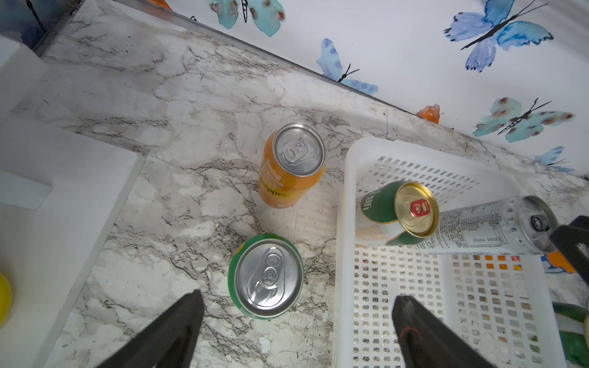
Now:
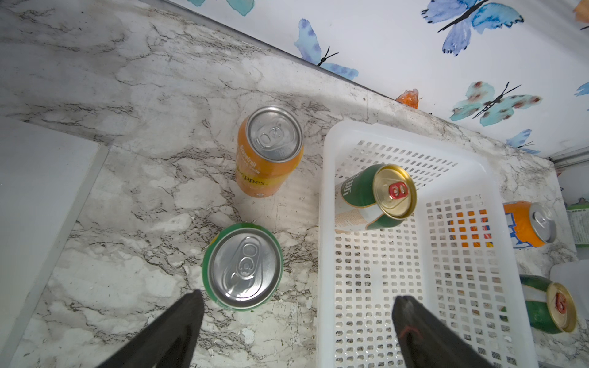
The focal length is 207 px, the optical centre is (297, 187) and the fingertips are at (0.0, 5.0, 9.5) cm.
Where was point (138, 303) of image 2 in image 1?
[164, 304]
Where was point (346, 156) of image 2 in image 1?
[366, 171]
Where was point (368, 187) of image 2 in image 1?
[389, 204]
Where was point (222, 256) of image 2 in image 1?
[247, 264]
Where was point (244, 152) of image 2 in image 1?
[270, 166]
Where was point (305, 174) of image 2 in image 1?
[323, 187]
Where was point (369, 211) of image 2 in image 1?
[390, 227]
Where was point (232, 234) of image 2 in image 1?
[258, 244]
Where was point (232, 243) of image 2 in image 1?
[257, 252]
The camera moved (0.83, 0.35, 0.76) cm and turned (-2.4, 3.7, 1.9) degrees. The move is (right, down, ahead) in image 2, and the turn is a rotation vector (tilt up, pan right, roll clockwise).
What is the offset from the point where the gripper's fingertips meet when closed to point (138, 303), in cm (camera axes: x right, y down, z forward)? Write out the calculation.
Match in image 1: (164, 304)
Lens distortion: small, but non-square pixels can throw off triangulation
Estimated depth ≈ 21.9 cm
Right of the camera ≈ -16.9 cm
Down from the camera ≈ 11.5 cm
Offset = (right, down, depth) - fingertips = (-16.9, 11.5, 21.9) - (0.0, 5.0, 9.5) = (-16.9, 6.5, 12.4) cm
Between the fingers? no
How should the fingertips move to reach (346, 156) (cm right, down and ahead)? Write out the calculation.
Match in image 1: (366, 171)
Lens distortion: small
Corrected for the turn = (366, 171) rotated by (2.4, -3.7, -1.9) degrees = (351, 161)
Parallax in x = 351 - 346 = 5 px, too small to triangulate
Estimated depth ≈ 26.2 cm
Right of the camera ≈ 6.2 cm
Down from the camera ≈ -3.7 cm
Offset = (right, down, depth) - fingertips = (6.2, -3.7, 26.2) - (0.0, 5.0, 9.5) = (6.2, -8.7, 16.7) cm
Between the fingers? no
